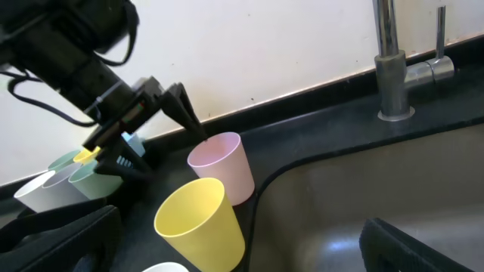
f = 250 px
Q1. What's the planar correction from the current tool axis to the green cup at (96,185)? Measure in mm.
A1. left: 255 millimetres, then down: 197 millimetres

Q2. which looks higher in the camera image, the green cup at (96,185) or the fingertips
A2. the green cup at (96,185)

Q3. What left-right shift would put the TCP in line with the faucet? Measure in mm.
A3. right: 207 millimetres

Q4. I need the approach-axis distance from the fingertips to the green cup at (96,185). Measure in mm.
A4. ~262 millimetres

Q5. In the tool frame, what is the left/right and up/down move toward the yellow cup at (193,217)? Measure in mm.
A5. left: 55 millimetres, then down: 130 millimetres

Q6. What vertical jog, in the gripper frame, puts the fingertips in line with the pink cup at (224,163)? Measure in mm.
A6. down: 93 millimetres

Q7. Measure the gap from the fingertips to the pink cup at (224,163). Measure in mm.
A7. ~204 millimetres

